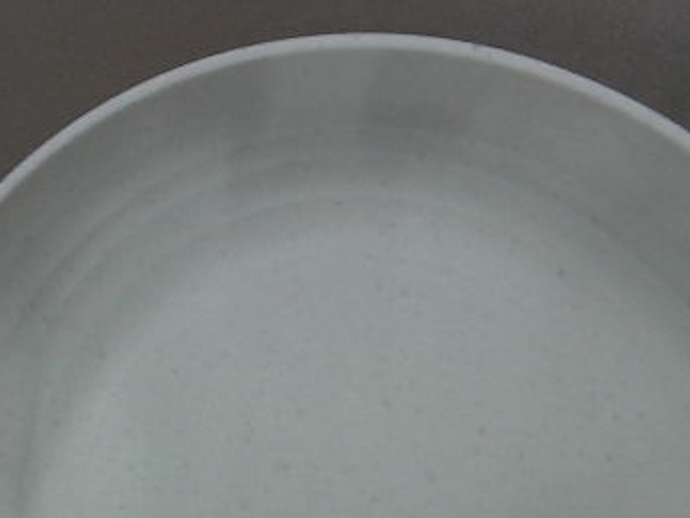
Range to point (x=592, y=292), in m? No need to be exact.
0.20 m
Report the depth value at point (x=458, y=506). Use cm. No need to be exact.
20 cm
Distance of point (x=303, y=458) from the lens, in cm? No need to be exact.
20 cm
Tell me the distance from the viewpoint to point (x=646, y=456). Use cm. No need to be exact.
19 cm
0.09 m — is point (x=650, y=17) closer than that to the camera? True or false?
false
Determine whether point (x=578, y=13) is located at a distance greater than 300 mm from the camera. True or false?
false
